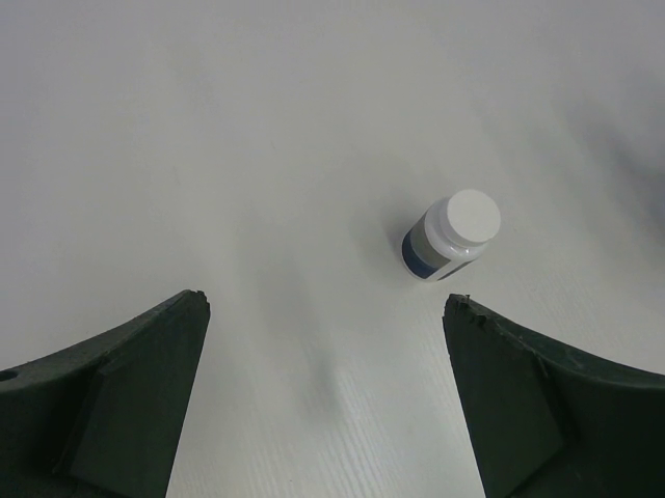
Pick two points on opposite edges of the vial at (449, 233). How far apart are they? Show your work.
Actual size ≈ 4.6 cm
Endpoints: (427, 211), (474, 258)
Size in the image = √((474 − 427)² + (258 − 211)²) = 66 px
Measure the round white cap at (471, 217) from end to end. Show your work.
Actual size ≈ 3.7 cm
Endpoints: (447, 217), (500, 217)
Size in the image = 500 − 447 = 53 px
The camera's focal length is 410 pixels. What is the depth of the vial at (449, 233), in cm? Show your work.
Distance = focal length × actual size ÷ size in the image = 410 × 4.6 ÷ 66 = 28.6 cm
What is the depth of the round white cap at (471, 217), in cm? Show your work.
Distance = focal length × actual size ÷ size in the image = 410 × 3.7 ÷ 53 = 28.6 cm
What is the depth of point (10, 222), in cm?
30.9
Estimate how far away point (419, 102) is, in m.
0.40
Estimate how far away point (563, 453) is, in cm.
7.5
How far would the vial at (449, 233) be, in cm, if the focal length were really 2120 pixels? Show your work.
Distance = focal length × actual size ÷ size in the image = 2120 × 4.6 ÷ 66 = 147.8 cm
